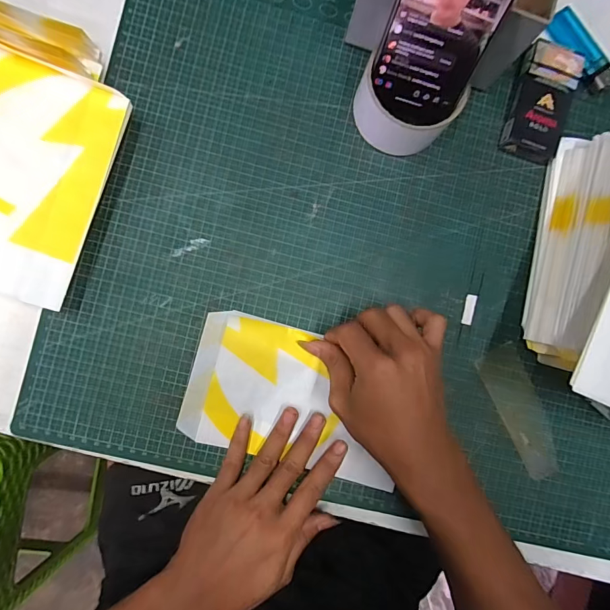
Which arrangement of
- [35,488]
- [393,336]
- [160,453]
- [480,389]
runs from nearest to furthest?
[393,336]
[160,453]
[480,389]
[35,488]

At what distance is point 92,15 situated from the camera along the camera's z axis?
0.340 m

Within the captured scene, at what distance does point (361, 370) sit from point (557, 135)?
0.292 meters

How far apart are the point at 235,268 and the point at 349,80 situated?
0.654 ft

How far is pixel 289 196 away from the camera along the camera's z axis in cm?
34.6

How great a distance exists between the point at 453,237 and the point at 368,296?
0.323 feet

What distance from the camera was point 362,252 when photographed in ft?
1.161

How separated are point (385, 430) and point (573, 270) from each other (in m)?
0.218

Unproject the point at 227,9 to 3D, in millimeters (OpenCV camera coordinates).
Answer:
(-69, -260, 355)

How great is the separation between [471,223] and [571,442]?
0.725ft

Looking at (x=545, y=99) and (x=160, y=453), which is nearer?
(x=160, y=453)

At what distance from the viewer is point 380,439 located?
27.4 centimetres

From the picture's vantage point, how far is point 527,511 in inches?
14.14

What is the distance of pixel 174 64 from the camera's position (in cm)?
34.7

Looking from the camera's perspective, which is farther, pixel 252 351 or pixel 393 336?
pixel 252 351

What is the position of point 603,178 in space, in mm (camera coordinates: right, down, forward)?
(246, -104, 340)

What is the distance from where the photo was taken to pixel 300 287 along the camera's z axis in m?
0.343

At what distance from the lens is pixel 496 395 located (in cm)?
35.9

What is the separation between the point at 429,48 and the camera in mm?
309

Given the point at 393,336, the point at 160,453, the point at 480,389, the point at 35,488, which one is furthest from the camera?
the point at 35,488

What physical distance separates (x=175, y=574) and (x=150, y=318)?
199 mm

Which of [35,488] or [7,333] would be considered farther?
[35,488]

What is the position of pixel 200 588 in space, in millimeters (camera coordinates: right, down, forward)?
(-77, 211, 280)
